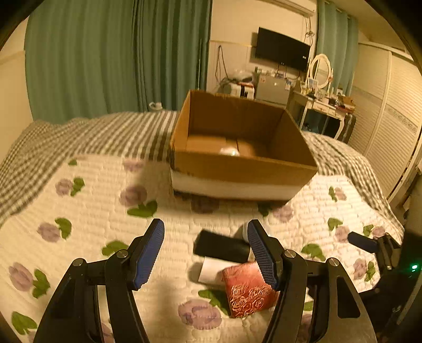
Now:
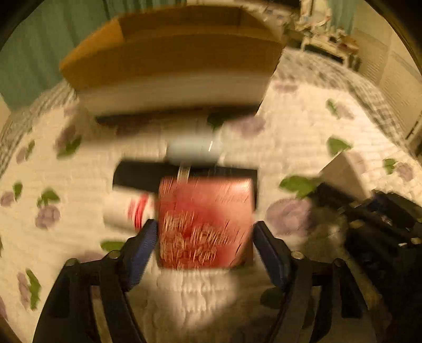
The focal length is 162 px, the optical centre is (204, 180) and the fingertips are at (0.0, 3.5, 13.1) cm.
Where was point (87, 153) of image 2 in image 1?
[168, 220]
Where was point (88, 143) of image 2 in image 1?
[166, 210]
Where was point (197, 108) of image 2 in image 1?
[252, 200]
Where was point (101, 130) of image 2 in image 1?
[175, 200]
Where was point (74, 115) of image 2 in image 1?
[140, 175]
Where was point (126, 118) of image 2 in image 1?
[201, 197]
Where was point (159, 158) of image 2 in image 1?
[232, 234]
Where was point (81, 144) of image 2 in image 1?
[158, 210]
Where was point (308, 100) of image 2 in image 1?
[317, 189]
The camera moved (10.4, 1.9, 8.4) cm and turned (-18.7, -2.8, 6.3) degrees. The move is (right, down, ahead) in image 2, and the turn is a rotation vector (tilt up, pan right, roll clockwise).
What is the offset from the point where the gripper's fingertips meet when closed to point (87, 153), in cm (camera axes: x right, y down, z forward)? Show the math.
Same point in image 1: (168, 220)
Lens distortion: too large to triangulate
Estimated depth ≈ 16.3 cm
Right of the camera ≈ -14.8 cm
Down from the camera ≈ -3.4 cm
Offset = (right, down, depth) − fingertips = (-14.8, -3.4, 16.3) − (0.0, 3.5, 13.1) = (-14.8, -6.9, 3.2) cm
Between the fingers? no
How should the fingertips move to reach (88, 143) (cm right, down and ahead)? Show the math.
Same point in image 1: (166, 210)
Lens distortion: too large to triangulate
Estimated depth ≈ 17.0 cm
Right of the camera ≈ -15.4 cm
Down from the camera ≈ -4.9 cm
Offset = (right, down, depth) − fingertips = (-15.4, -4.9, 17.0) − (0.0, 3.5, 13.1) = (-15.4, -8.4, 3.9) cm
Between the fingers? no
